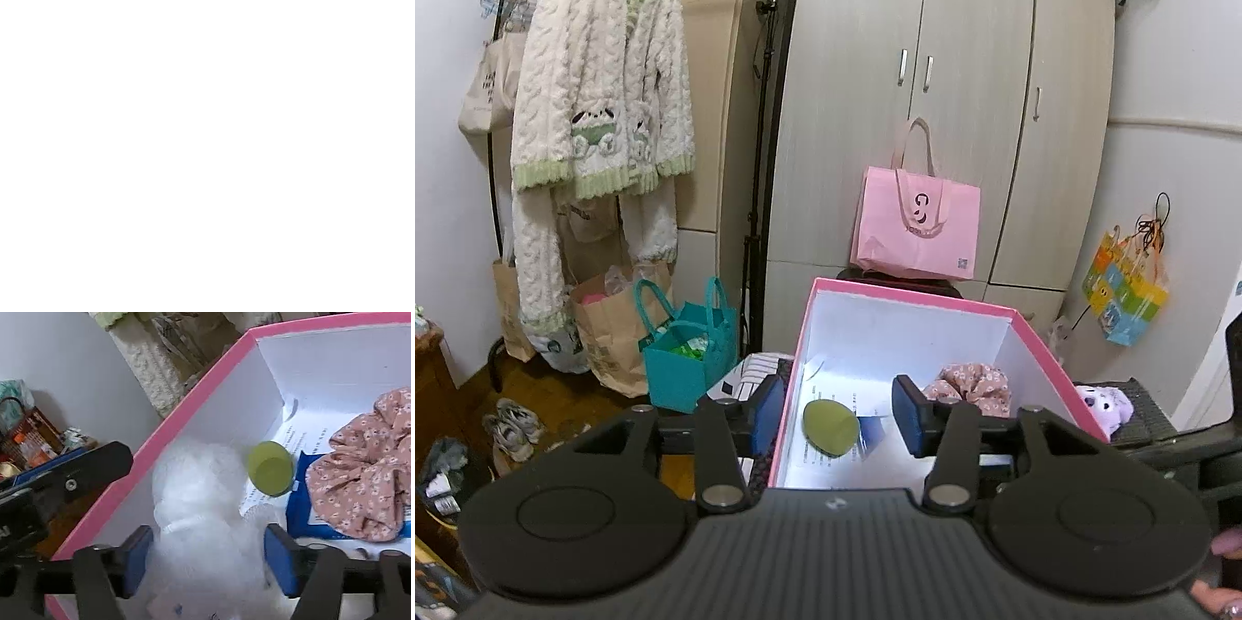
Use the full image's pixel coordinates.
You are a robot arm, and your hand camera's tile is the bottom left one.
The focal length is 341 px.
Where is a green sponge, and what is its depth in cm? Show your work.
Position in the image: (270, 468)
Endpoints: (247, 469), (295, 469)
Size in the image = 295 − 247 = 48 px
Physical size ≈ 4.1 cm
Depth = focal length × physical size / size in the image = 341 × 4.1 / 48 = 29.1 cm
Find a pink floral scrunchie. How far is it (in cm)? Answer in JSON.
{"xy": [386, 464], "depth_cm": 18.7}
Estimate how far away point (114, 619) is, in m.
0.061
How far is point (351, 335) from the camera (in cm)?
24.4
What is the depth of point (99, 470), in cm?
14.4
